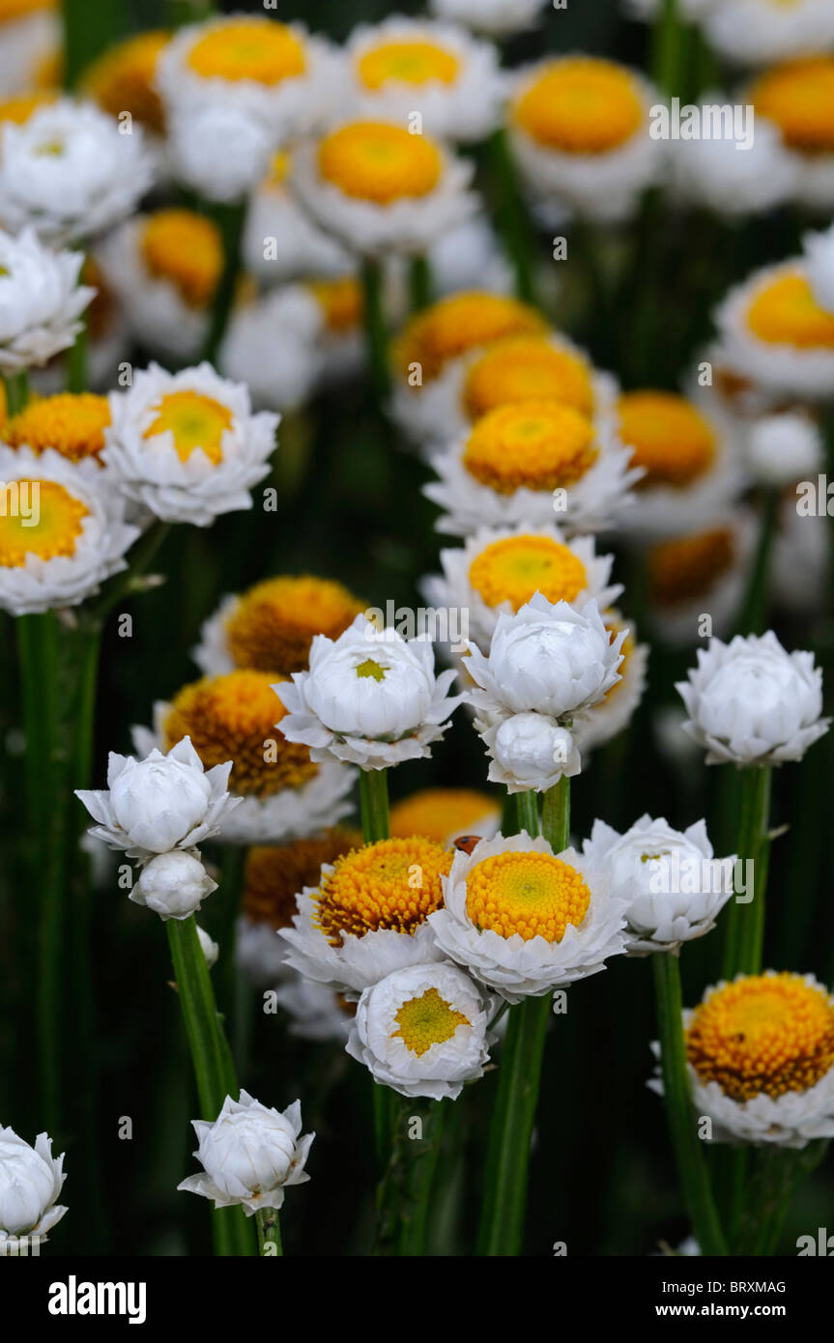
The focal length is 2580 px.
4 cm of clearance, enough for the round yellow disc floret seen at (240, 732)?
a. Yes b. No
a. Yes
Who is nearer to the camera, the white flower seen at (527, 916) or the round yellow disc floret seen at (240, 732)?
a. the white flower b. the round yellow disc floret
a. the white flower
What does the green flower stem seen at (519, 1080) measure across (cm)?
0.4 cm
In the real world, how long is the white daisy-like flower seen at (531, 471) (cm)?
2.4 cm
